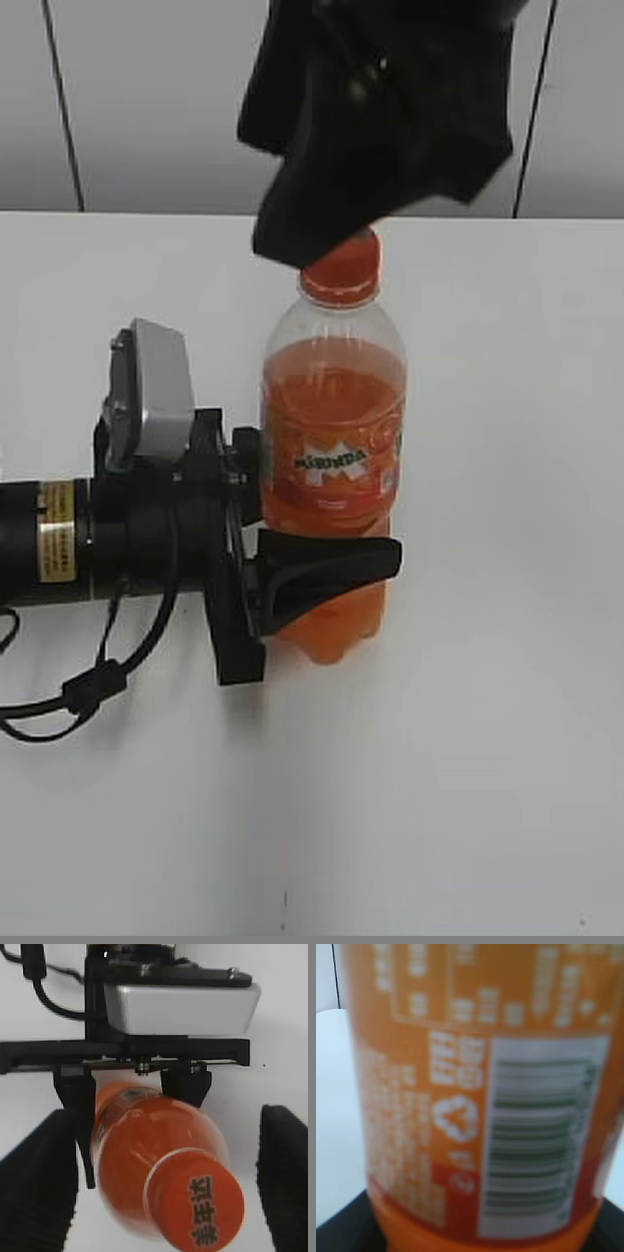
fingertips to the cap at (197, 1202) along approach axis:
1.1 cm
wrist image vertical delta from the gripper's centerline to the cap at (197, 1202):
3.1 cm down
